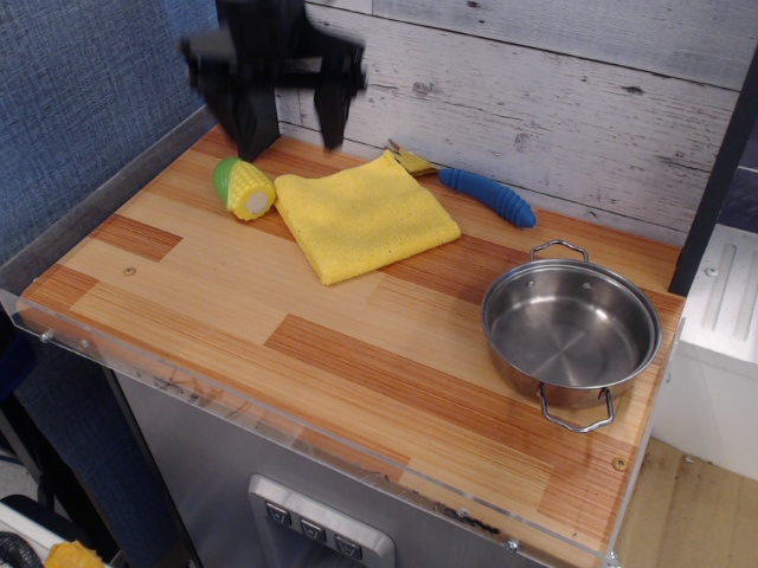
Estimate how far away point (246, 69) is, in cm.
40.5
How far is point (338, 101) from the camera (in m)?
0.392
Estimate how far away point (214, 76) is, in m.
0.398
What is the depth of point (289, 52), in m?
0.374
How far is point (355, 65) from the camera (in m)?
0.385
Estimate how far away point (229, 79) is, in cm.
40.1
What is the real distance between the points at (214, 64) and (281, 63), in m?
0.045
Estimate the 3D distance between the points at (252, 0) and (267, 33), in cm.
2.7
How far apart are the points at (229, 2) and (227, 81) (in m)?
0.066
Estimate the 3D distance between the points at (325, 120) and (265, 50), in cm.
5.3
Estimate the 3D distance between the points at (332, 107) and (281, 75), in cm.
3.4
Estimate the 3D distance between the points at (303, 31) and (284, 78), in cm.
2.7
